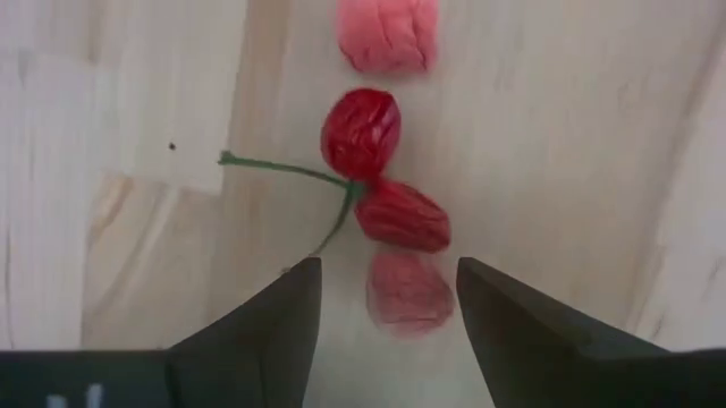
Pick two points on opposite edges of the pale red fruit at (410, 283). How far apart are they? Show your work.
True size ≈ 2.6 cm
Endpoints: (410, 251), (410, 332)
Apparent size = 332 − 251 = 81 px
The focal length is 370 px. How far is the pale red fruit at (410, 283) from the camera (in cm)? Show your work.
Distance = focal length × true size ÷ apparent size = 370 × 2.6 ÷ 81 = 11.9 cm
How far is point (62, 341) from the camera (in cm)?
13.6
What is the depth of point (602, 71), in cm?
10.8
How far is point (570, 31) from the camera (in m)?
0.107
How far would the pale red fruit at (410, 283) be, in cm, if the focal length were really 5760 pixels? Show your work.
Distance = focal length × true size ÷ apparent size = 5760 × 2.6 ÷ 81 = 184.9 cm
